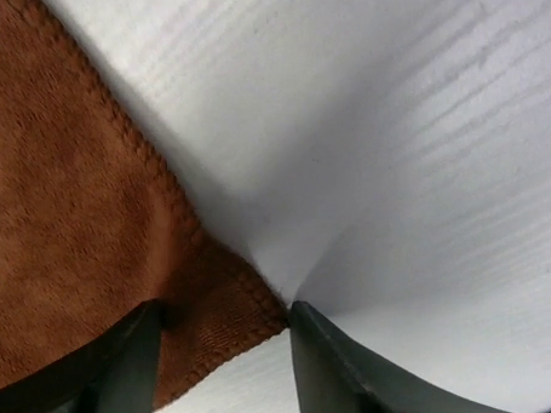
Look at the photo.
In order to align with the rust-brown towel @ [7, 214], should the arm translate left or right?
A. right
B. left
B
